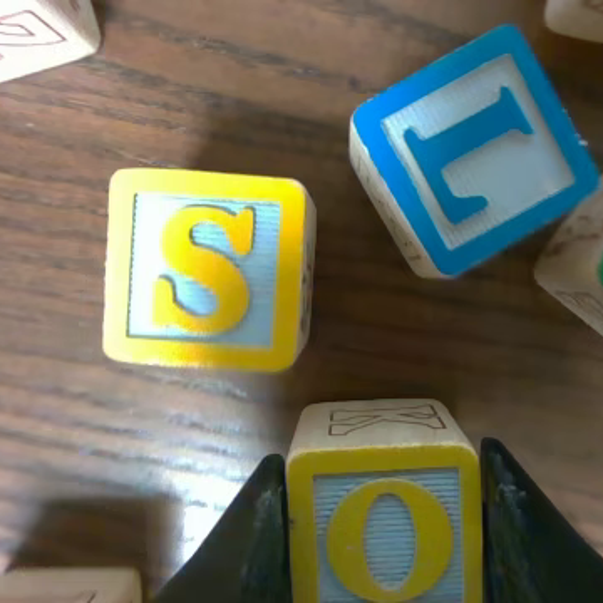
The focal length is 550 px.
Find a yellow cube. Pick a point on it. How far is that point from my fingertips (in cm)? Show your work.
Where the fingertips would meet: pixel (366, 498), depth ≈ 9.5 cm
Yellow cube: pixel (382, 458), depth ≈ 8.1 cm
Ahead = object depth - fingertip depth = 8.1 - 9.5 = -1.4 cm
Right of the fingertips ≈ 0.2 cm
Down from the fingertips ≈ -1.1 cm
Straight-line distance = sqrt(ahead^2 + right^2 + down^2) = sqrt((-1.4)^2 + 0.2^2 + (-1.1)^2) = 1.8 cm
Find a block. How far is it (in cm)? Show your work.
Position in the image: (471, 161)
Opposite edges: (421, 71), (516, 240)
Size in the image = sqrt((516 - 421)^2 + (240 - 71)^2) = 194 px
Real size ≈ 3.0 cm
Distance = focal length * real size / size in the image = 550 * 3.0 / 194 = 8.5 cm
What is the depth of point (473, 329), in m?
0.116
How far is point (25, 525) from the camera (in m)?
0.113
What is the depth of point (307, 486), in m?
0.081
